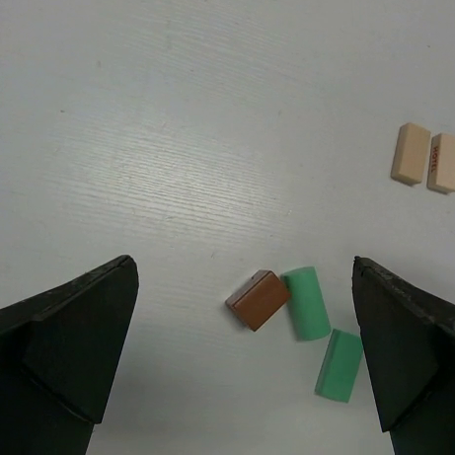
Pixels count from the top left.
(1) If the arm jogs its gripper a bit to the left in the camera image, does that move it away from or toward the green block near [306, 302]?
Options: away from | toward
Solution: away from
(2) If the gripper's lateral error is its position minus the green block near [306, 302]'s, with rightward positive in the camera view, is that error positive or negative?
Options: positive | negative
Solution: negative
